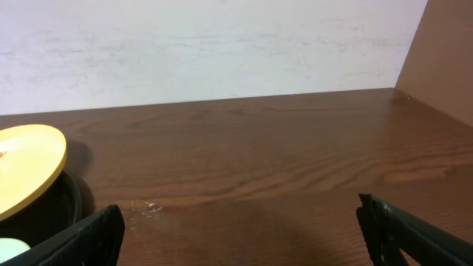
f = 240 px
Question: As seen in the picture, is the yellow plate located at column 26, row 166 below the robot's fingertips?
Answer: no

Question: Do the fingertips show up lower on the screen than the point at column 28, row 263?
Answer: no

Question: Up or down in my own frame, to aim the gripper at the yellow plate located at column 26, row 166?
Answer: down

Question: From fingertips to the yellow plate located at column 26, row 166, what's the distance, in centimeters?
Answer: roughly 40.9 cm

